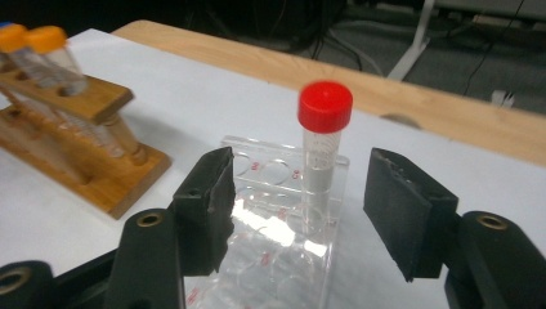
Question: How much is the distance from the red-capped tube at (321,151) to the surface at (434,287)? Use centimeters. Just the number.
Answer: 12.8

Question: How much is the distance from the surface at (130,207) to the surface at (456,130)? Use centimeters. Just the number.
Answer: 31.9

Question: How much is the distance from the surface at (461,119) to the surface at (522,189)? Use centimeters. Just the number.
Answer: 10.5

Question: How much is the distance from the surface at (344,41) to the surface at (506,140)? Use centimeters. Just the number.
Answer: 152.7

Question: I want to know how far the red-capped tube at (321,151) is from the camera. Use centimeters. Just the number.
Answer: 12.0

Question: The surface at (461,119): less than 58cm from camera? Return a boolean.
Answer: true

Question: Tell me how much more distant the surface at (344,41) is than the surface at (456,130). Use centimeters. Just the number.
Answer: 135.1

